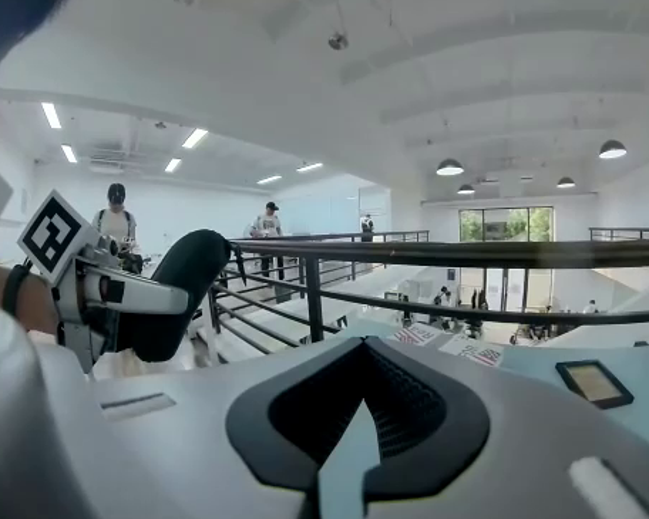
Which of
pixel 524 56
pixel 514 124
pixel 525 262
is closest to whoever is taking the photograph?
pixel 525 262

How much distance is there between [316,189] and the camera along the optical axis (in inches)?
216.11

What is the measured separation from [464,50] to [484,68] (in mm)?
520

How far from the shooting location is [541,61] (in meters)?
1.285

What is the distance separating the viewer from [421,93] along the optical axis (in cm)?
287.6

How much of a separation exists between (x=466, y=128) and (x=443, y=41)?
7.693 ft

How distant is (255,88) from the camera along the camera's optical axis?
7.473 ft

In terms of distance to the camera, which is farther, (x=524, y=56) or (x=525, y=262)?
(x=524, y=56)

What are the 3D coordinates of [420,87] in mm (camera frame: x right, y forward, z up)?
(1551, 2741, 2962)

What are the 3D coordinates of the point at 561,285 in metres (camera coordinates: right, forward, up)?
(6.450, 3.827, -0.993)

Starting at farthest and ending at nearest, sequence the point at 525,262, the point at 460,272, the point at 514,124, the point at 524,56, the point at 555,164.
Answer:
the point at 460,272
the point at 555,164
the point at 514,124
the point at 524,56
the point at 525,262

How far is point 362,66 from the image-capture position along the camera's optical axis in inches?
99.73

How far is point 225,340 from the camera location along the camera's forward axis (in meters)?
1.913

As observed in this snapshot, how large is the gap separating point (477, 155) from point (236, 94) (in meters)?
5.569

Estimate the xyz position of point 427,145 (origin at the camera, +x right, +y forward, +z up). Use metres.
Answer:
(2.460, 4.379, 2.779)

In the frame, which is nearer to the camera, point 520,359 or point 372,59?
point 520,359

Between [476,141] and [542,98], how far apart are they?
179.5 cm

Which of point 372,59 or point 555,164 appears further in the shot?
point 555,164

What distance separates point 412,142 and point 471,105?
181.7 centimetres

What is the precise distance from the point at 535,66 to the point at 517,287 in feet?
19.869

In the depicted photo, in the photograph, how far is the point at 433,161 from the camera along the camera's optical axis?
5.090m

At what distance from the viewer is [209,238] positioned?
0.238 meters

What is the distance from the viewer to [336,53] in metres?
2.340
